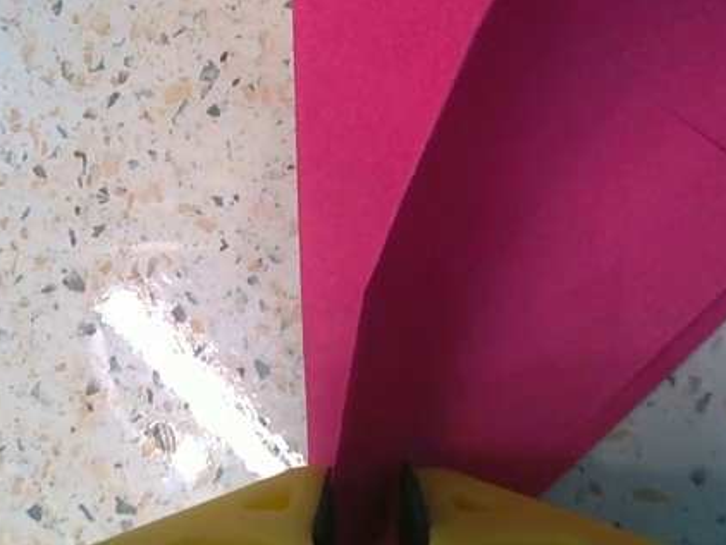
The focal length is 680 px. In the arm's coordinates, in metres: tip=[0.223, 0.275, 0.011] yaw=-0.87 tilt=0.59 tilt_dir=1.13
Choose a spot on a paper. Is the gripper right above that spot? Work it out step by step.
Paper: at (680, 88)
Going straight down, the gripper lands at: (372, 498)
Gap right in the image ≈ 0.042 m
Gap up in the image ≈ 0.054 m
Image right, in the arm's axes = (cos(yaw), sin(yaw)) = (cos(-0.87), sin(-0.87)) = (0.645, -0.764)
Image up, in the arm's axes = (-sin(yaw), cos(yaw)) = (0.764, 0.645)
Move = gap right × image right + gap up × image up = 0.042 × (0.645, -0.764) + 0.054 × (0.764, 0.645) = (0.068, 0.003) m
Target = tip + move = (0.223, 0.275) + (0.068, 0.003) = (0.291, 0.278) m
Length of the move = √(0.068² + 0.003²) = 0.068 m
Lined up (within 0.02 m)? 0.068 ≥ 0.02, so no
